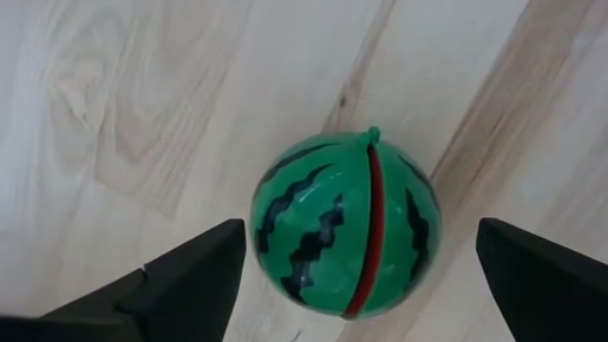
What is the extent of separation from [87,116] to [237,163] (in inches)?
2.96

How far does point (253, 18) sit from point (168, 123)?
2.35 inches

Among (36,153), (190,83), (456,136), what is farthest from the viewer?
(36,153)

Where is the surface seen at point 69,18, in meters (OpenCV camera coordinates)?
(-0.103, -0.067, 0.173)

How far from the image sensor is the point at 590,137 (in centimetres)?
13.4

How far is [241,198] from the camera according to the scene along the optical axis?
0.17 m

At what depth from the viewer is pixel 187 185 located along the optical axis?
0.18 meters

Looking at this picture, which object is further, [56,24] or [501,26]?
[56,24]

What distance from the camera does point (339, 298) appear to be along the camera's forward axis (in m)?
0.12

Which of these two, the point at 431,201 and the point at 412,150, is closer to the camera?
the point at 431,201

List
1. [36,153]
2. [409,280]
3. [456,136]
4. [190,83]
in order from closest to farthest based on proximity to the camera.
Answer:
[409,280] < [456,136] < [190,83] < [36,153]

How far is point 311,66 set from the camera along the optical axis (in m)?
0.15

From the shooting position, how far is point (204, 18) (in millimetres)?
159

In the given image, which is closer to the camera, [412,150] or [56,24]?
[412,150]

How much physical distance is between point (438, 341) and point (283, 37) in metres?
0.15

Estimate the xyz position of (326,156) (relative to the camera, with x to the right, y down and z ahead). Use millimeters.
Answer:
(7, -4, 116)

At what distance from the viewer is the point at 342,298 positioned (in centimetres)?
11.5

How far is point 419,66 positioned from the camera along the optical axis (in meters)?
0.14

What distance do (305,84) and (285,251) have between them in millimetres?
72

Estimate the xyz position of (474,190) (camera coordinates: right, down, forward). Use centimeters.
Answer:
(6.8, 0.8, 14.9)

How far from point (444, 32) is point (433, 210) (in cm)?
6.8

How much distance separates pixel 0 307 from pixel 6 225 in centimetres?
5.1

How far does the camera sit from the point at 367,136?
0.12 m
